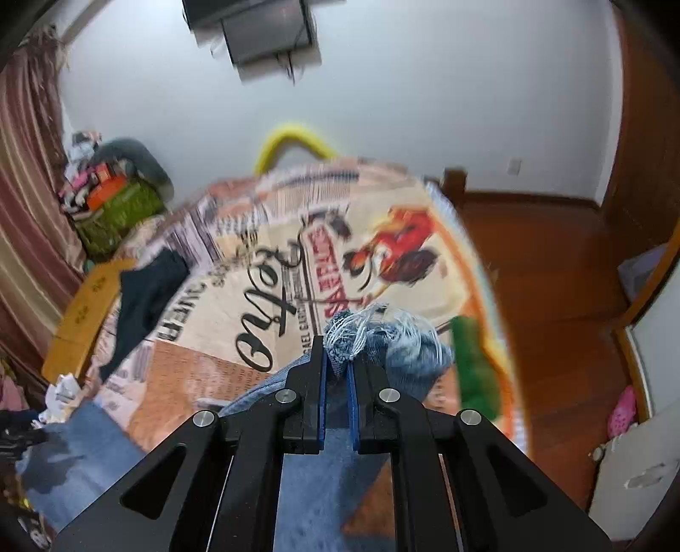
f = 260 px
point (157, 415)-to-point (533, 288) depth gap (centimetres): 70
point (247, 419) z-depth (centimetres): 7
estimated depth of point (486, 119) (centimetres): 104
